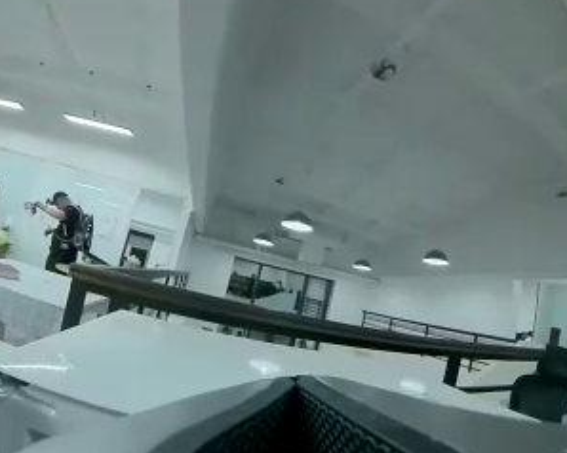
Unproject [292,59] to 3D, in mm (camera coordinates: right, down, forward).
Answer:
(88, -1770, 2826)

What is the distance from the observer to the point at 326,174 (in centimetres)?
483.1

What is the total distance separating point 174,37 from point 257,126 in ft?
5.300

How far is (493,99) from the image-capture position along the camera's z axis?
2.591 meters

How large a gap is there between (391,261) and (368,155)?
306.6cm

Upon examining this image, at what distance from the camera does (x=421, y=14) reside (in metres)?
2.001

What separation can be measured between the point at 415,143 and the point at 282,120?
6.002 feet

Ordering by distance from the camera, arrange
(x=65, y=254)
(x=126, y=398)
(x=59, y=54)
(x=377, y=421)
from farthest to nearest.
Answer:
(x=59, y=54) > (x=65, y=254) > (x=126, y=398) > (x=377, y=421)

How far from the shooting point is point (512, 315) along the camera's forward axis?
16.239 ft

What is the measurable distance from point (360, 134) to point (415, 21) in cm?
172.6

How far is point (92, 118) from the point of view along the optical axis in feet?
13.712

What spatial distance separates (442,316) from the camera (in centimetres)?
568.4

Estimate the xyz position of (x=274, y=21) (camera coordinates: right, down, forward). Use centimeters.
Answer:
(-8.3, -194.8, 242.5)

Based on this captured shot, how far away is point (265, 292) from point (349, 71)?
468.4cm

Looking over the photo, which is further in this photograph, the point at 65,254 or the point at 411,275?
the point at 411,275

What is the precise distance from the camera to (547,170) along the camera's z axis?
127.93 inches

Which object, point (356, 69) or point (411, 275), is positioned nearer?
point (356, 69)

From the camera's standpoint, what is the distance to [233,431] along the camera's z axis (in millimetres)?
67

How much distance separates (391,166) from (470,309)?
12.606ft

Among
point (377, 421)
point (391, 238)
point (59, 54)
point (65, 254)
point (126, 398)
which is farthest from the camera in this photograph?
point (391, 238)

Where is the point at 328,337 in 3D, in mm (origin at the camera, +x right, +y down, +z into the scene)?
(156, 388, 949)

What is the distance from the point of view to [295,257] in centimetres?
632.6

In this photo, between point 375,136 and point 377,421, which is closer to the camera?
point 377,421
